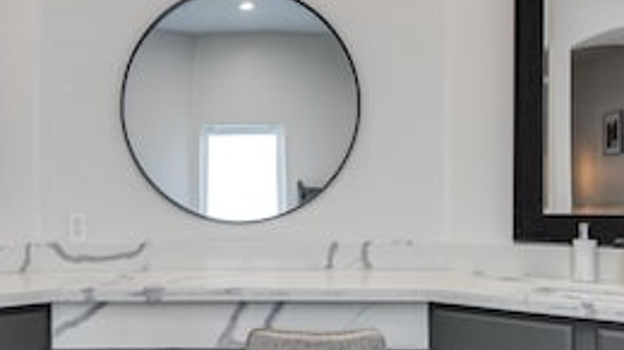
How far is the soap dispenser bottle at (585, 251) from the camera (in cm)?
240.8
